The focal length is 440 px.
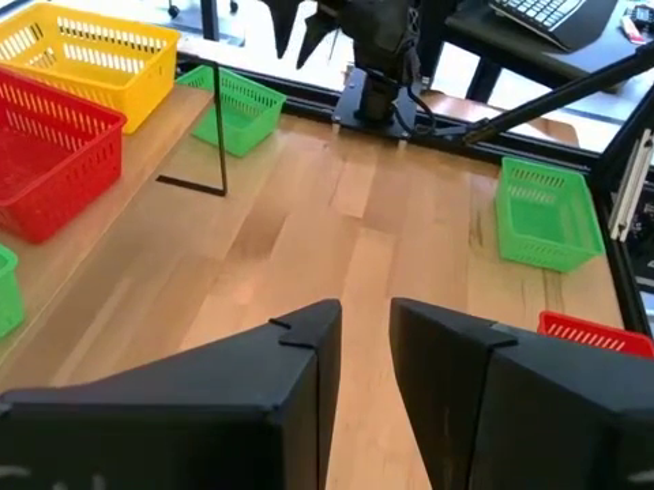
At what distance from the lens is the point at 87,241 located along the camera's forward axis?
0.33 metres

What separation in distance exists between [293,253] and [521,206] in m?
0.37

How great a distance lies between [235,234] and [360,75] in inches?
16.38

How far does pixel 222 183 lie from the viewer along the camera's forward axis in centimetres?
59.4

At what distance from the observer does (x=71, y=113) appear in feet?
1.18

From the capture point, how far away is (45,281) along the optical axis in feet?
0.99

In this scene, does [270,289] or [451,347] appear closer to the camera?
[451,347]

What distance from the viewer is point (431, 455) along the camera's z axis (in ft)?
0.27

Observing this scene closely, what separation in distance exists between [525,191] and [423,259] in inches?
9.44

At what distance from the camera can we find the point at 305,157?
68.7cm

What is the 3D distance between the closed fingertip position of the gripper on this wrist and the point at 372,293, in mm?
418

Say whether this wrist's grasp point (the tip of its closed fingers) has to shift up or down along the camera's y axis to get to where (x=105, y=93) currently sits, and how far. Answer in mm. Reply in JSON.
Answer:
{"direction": "up", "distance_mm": 149}

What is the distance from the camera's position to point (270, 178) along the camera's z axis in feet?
2.10

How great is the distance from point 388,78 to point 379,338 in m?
0.38

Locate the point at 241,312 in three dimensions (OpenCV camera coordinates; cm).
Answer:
(-9.3, 7.4, 48.1)

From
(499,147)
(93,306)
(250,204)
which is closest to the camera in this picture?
(93,306)

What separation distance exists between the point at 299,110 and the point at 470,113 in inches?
12.49

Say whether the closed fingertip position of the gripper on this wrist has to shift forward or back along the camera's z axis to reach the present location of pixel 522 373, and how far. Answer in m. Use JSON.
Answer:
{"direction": "back", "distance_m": 0.054}

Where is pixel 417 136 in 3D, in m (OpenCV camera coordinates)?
(0.149, -0.178, 0.730)

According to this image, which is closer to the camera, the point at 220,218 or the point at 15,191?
the point at 15,191

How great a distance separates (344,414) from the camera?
41.9 cm

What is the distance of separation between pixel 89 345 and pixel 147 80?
0.856ft

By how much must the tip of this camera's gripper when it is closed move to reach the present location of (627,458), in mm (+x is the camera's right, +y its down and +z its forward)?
(17, -2, -72)

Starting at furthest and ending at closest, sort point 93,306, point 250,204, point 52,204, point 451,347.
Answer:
point 250,204 > point 93,306 > point 52,204 > point 451,347

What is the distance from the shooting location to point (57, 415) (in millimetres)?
35

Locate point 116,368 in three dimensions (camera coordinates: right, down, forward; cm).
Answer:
(-20.2, 11.8, 41.8)

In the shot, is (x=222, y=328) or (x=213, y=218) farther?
(x=213, y=218)
